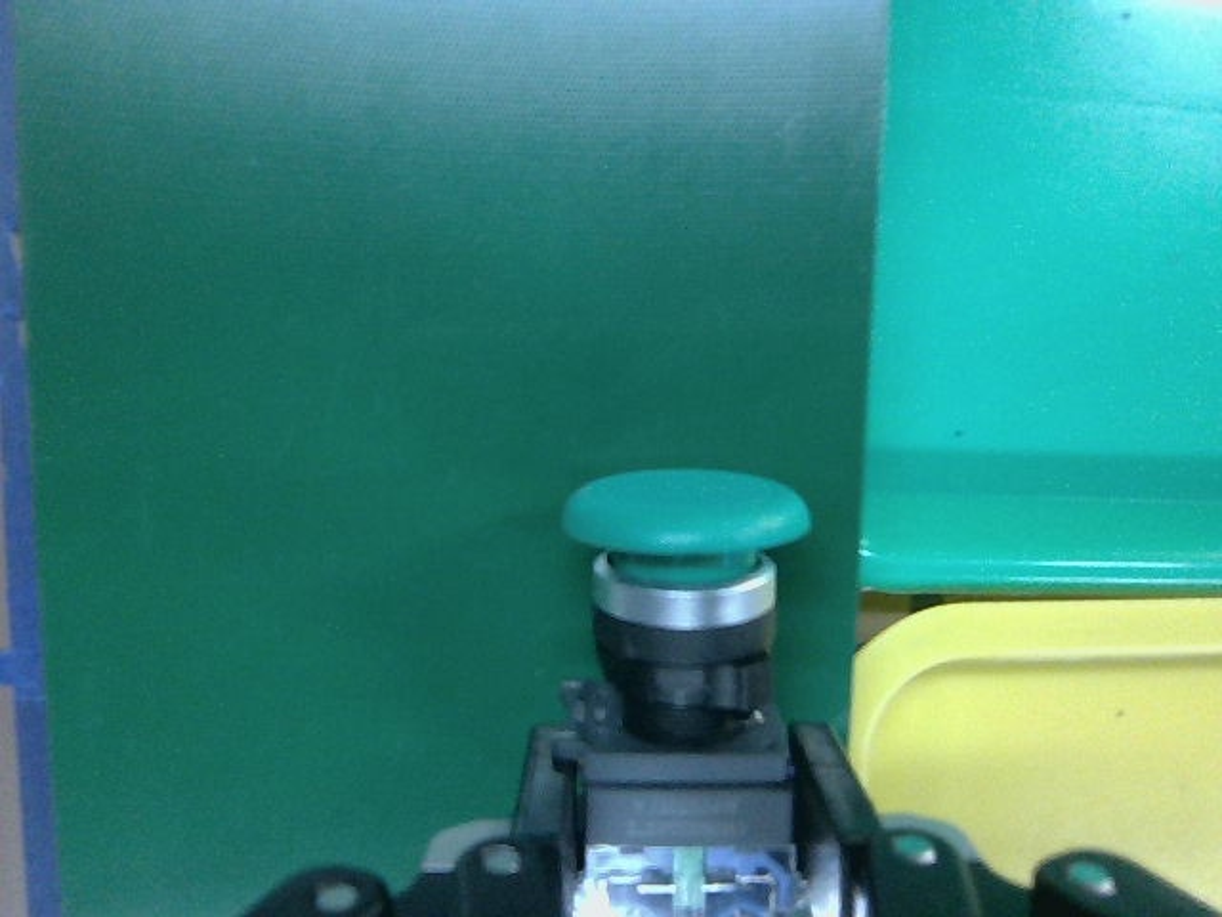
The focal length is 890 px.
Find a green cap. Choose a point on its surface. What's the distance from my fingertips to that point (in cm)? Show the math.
Where the fingertips would meet: pixel (680, 778), depth ≈ 16.0 cm
Green cap: pixel (676, 526), depth ≈ 14.1 cm
Forward = object depth - fingertip depth = 14.1 - 16.0 = -1.9 cm
Right of the fingertips ≈ -0.2 cm
Down from the fingertips ≈ -4.7 cm
Straight-line distance = sqrt(forward^2 + right^2 + down^2) = sqrt((-1.9)^2 + (-0.2)^2 + (-4.7)^2) = 5.1 cm
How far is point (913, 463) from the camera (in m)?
0.241
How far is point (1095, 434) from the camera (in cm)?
24.5
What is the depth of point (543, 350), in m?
0.160
